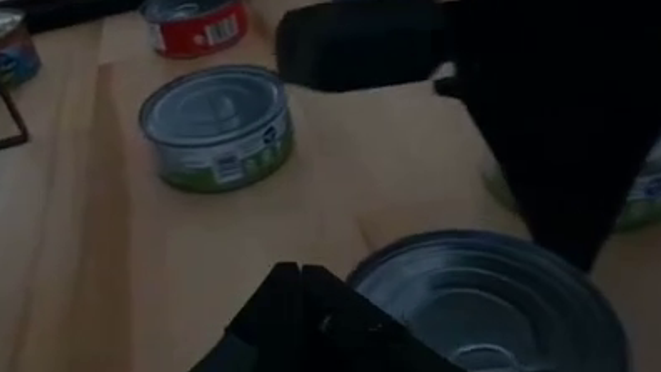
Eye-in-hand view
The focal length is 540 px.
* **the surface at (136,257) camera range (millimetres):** 250
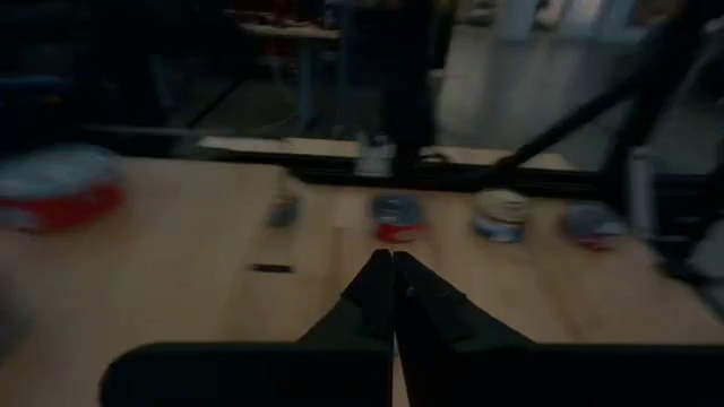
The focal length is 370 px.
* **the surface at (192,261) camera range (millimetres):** 252
